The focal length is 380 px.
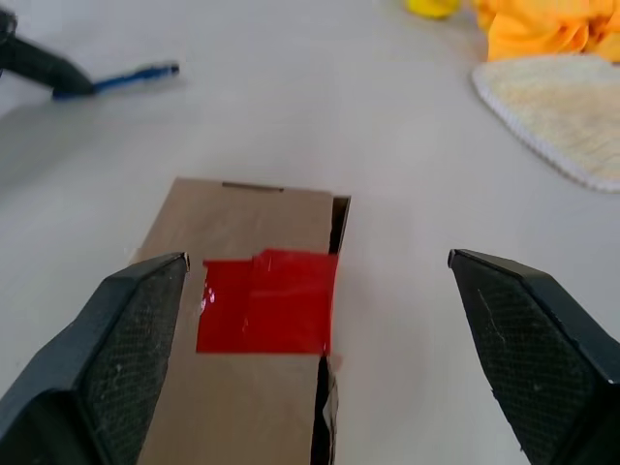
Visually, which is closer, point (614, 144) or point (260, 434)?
point (260, 434)

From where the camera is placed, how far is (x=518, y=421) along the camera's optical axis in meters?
0.071

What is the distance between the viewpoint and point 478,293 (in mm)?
87

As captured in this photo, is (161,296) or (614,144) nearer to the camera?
(161,296)

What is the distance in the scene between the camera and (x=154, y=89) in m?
0.362

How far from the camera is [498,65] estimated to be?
1.303 ft

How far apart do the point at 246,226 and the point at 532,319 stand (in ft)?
0.433

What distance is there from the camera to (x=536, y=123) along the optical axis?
13.86 inches

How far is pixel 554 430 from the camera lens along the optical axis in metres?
0.063

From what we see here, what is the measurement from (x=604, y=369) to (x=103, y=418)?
0.076 m

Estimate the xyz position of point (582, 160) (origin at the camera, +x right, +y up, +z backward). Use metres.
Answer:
(0.235, 0.061, -0.320)

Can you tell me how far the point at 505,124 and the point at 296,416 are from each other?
1.115 feet

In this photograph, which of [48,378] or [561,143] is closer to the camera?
[48,378]

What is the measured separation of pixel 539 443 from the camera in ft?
0.217

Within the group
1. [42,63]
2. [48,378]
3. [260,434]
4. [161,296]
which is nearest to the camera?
[48,378]

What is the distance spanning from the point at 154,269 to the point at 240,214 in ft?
0.336

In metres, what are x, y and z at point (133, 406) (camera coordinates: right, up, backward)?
(-0.031, -0.031, -0.068)

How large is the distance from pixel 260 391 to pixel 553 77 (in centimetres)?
43.7

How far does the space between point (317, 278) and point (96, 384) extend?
0.357 ft

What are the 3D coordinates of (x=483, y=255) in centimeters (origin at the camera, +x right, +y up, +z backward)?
(4.3, -0.5, -9.1)

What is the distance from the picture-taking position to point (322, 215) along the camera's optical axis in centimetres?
18.4

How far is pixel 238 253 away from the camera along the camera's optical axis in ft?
0.551

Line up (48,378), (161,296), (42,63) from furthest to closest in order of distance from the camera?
1. (42,63)
2. (161,296)
3. (48,378)
